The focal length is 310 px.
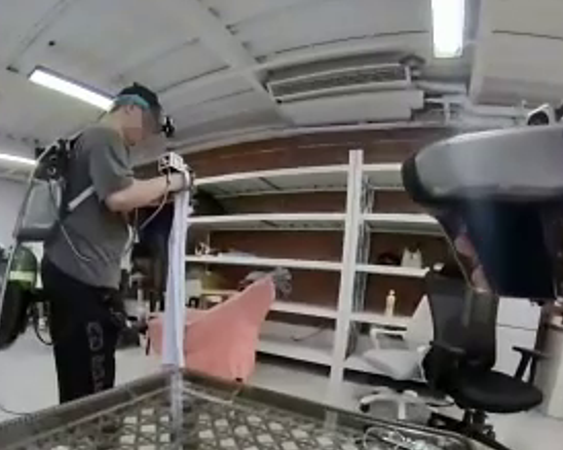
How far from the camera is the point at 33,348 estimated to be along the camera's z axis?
94.14 inches

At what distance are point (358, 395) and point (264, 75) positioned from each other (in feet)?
9.742

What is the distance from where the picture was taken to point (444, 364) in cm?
135.8

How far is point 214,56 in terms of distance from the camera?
113.53 inches

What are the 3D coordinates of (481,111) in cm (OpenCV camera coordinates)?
(172.1, -107.7, 256.8)

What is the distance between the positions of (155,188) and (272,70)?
2.289 m

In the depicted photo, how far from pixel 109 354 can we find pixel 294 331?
8.100 feet

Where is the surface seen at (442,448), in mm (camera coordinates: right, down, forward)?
(259, 318, 358)

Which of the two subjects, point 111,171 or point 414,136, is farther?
point 414,136

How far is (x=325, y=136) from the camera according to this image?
354.3cm

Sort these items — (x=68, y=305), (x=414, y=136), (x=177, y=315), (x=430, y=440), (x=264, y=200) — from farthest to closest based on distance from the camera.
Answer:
(x=264, y=200) → (x=414, y=136) → (x=177, y=315) → (x=68, y=305) → (x=430, y=440)

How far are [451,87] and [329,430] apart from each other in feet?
10.039

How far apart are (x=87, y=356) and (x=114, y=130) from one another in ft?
2.960

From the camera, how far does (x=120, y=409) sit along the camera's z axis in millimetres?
407

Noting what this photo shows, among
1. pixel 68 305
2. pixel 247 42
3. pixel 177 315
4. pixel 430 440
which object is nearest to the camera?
pixel 430 440

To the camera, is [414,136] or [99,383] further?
[414,136]

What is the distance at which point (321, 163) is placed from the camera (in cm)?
350.1

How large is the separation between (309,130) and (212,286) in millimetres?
2007

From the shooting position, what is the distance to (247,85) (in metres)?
3.318

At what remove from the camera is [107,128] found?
114.2cm

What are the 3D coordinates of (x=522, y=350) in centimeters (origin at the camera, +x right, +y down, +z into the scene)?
(135.6, 58.4, 138.8)

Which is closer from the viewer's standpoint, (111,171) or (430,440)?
(430,440)

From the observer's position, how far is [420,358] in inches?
72.94
